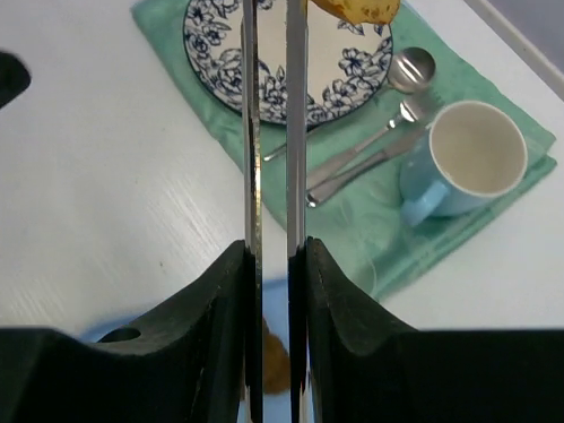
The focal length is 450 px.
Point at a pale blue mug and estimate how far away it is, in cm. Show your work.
Location: (468, 161)
Edge pixels: (399, 183), (520, 133)
Size in pixels = √((520 - 399)² + (183 - 133)²) = 131 px
Real size ≈ 11.4 cm
Depth = focal length · real size / size in pixels = 450 · 11.4 / 131 = 39.2 cm
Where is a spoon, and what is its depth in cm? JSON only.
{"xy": [410, 65], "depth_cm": 46.9}
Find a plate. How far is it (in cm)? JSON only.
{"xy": [348, 55], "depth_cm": 47.4}
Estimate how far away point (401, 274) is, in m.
0.401
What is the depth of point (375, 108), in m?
0.463
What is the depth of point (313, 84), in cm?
45.7
